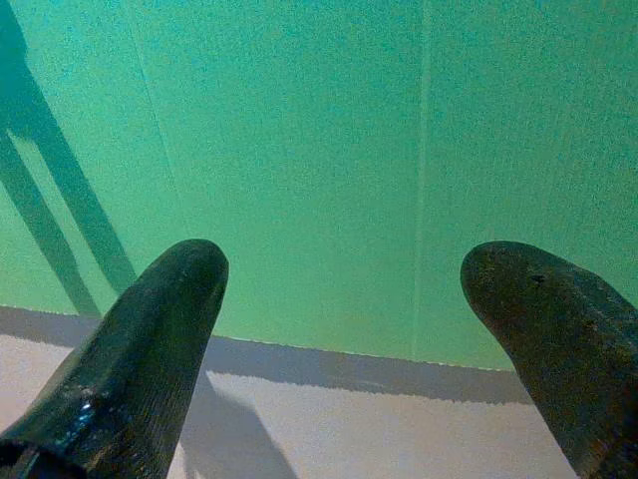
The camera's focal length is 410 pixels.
[request] How far is point (x=595, y=82) from me, looking through this camera in metres? A rough figure will do.
[reply] About 0.14m.
[request] Camera distance of the grey wall at (x=349, y=440) in metres? A rough figure will do.
[reply] I'd say 0.31m.
[request] If you measured from the camera, how much farther would point (x=313, y=51) be than point (x=487, y=319) in metres? A rough figure will do.
[reply] Estimated 0.07m.
[request] In terms of distance from the camera, does point (x=561, y=270) exceed point (x=181, y=206)?
[reply] no
[request] Say which is more distant from the camera: point (x=505, y=250) or point (x=16, y=34).
[reply] Probably point (x=16, y=34).
